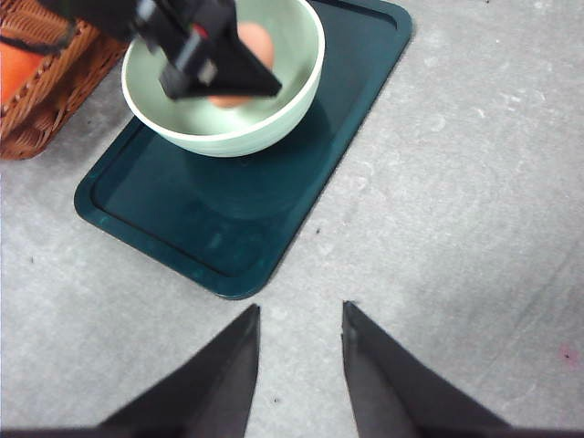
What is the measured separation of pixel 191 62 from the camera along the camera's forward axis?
8.40 inches

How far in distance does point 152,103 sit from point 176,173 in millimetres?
53

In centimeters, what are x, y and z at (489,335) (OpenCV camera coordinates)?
(10.9, 6.7, 23.8)

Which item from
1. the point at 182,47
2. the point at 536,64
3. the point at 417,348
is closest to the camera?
the point at 182,47

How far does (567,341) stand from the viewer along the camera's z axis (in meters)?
0.231

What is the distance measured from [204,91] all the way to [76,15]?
0.076 meters

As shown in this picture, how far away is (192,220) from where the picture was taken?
0.946ft

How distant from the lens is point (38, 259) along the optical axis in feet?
0.971

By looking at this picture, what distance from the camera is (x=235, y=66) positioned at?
246 millimetres

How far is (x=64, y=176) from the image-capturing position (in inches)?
12.70

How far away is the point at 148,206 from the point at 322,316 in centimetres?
14.7

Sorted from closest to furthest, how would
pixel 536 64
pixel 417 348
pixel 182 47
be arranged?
1. pixel 182 47
2. pixel 417 348
3. pixel 536 64

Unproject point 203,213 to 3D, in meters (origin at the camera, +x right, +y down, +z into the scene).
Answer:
(-0.068, -0.003, 0.289)

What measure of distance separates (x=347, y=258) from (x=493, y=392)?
0.109 m

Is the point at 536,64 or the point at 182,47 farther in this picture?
the point at 536,64

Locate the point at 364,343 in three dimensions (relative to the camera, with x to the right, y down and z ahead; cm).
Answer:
(1.5, 3.0, 9.7)

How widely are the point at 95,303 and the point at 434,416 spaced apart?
26.2 centimetres

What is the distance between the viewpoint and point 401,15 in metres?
0.332

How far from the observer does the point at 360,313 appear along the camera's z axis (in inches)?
4.64

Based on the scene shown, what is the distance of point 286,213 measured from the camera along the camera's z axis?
281 millimetres

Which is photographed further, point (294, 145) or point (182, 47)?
point (294, 145)

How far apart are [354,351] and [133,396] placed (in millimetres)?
200
